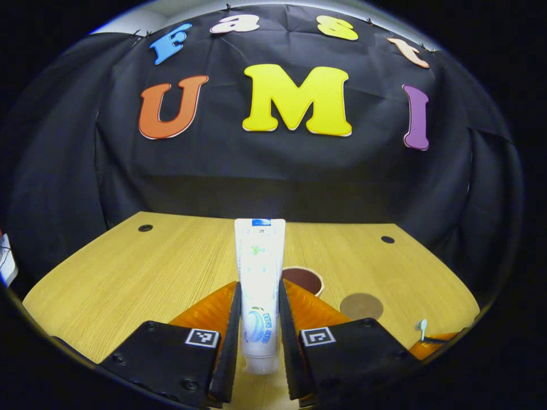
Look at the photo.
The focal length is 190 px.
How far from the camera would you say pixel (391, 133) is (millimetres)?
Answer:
around 523 millimetres
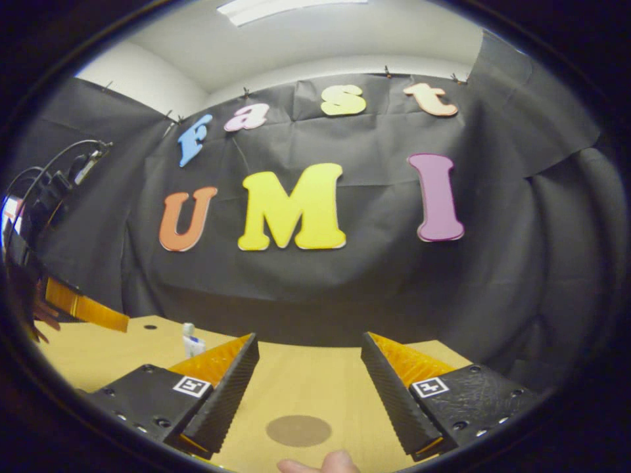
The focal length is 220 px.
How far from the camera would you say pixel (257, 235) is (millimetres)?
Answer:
around 738 millimetres
